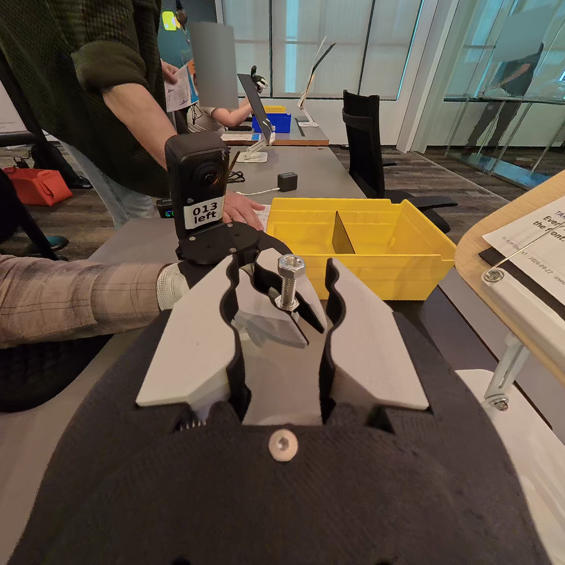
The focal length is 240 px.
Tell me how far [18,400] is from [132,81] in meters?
0.608

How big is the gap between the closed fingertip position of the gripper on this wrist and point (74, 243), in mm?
2451

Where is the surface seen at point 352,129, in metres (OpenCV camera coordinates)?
(0.349, -0.759, 1.178)

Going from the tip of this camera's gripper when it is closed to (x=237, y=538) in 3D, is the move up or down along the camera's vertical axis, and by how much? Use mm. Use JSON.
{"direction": "down", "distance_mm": 56}

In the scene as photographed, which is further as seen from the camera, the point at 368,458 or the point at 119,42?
the point at 119,42

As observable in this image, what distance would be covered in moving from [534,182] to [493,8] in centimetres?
266.1

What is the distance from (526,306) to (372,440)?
171mm

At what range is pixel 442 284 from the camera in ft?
1.466

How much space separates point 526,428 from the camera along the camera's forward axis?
0.840 feet

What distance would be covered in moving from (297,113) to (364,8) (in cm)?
161.1

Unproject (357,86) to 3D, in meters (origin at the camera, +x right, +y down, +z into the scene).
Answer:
(1.311, -3.429, 4.151)

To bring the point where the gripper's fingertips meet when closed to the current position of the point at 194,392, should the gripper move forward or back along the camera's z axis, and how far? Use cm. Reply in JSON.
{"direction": "back", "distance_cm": 8.9}

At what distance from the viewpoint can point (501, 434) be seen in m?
0.249

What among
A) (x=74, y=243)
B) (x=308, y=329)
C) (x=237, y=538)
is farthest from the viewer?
(x=74, y=243)

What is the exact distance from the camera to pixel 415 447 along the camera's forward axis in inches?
2.09

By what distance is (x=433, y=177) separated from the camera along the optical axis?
334.5 cm

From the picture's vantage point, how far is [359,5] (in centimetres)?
354.8

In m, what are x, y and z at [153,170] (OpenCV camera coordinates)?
(-0.418, -0.364, 0.769)

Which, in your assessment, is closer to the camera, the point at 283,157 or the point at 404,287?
the point at 404,287

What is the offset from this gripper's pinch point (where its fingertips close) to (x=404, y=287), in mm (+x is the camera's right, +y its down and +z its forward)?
(199, 24, 234)

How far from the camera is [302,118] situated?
2.397m

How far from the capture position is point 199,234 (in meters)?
0.226

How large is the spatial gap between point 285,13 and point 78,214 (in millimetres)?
4161

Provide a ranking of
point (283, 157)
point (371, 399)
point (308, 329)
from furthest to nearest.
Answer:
point (283, 157) > point (308, 329) > point (371, 399)

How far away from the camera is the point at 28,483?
0.719 feet

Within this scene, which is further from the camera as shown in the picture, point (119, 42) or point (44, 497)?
point (119, 42)

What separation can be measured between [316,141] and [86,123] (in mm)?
1357
